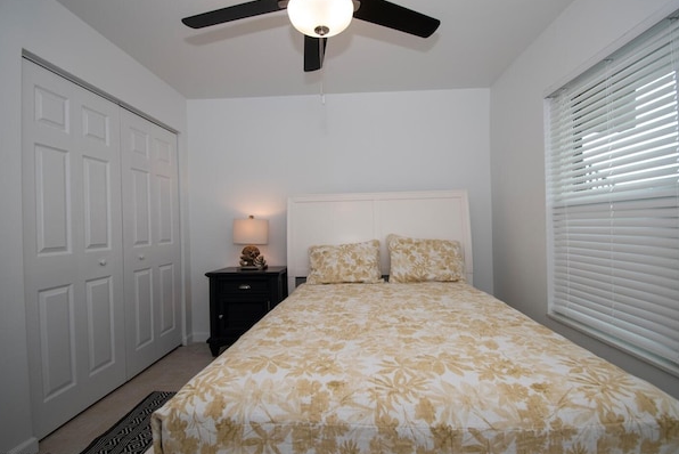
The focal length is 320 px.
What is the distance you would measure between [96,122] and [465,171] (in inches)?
118

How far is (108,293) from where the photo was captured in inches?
88.2

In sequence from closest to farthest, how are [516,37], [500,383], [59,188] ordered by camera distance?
[500,383] → [59,188] → [516,37]

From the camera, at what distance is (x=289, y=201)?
3.00m

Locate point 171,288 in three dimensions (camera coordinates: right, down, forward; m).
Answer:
(-1.54, 0.56, 2.97)

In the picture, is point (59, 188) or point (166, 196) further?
point (166, 196)

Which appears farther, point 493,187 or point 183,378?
point 493,187

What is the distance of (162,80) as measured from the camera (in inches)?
111

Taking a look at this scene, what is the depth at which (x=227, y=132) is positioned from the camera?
3.24 m

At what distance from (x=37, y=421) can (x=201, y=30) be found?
2464mm

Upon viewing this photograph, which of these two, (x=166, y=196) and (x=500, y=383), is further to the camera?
(x=166, y=196)

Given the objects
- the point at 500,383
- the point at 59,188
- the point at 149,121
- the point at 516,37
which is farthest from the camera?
the point at 149,121

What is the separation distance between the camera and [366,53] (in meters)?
2.41

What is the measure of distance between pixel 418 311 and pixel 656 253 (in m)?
1.06

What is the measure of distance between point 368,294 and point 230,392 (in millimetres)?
1272

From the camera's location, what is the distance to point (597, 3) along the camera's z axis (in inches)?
66.3

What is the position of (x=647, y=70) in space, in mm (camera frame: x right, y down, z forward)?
(1406, -714, 1447)

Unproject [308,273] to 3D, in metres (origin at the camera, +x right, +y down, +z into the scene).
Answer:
(-0.28, 0.42, 2.90)

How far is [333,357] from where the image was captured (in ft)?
3.66

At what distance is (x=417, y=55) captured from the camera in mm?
2452

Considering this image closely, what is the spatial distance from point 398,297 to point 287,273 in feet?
4.30

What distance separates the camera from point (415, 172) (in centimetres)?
311

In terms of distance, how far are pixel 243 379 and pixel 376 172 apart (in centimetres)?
247
